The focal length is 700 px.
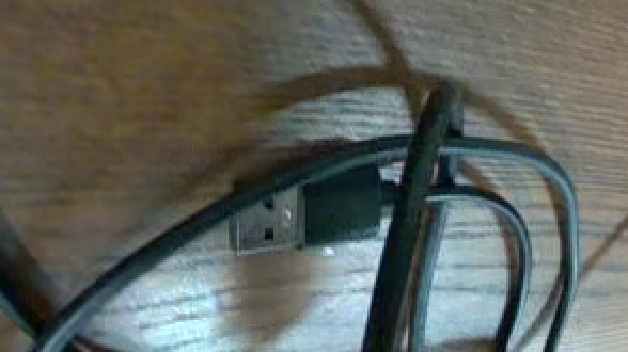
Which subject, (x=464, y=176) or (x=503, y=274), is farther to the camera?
(x=503, y=274)

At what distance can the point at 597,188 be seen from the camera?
0.191 m

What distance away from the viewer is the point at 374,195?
0.460ft

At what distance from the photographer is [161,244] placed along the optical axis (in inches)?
4.78

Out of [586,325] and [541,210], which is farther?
[586,325]

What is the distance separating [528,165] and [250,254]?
7.5cm

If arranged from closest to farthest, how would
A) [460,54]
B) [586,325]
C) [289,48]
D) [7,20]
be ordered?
1. [7,20]
2. [289,48]
3. [460,54]
4. [586,325]

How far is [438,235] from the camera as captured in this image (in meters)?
0.162

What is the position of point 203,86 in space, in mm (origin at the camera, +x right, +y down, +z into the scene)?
(-17, -14, 115)

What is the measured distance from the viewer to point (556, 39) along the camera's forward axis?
0.152 m

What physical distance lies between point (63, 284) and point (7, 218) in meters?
0.016

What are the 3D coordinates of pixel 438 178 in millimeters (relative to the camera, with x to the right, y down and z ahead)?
(28, 1, 153)

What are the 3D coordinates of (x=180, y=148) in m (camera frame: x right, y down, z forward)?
(-0.022, -0.005, 0.119)

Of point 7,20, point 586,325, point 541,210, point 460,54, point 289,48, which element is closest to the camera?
point 7,20

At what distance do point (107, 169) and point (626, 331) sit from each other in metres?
0.212

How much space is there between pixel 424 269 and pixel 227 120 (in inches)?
2.68

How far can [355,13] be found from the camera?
12.3cm

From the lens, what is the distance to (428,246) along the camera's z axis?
161mm

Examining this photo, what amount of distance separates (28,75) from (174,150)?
0.026 metres

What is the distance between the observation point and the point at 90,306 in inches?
4.69

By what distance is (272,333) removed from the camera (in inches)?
5.98

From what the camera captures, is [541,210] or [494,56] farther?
[541,210]
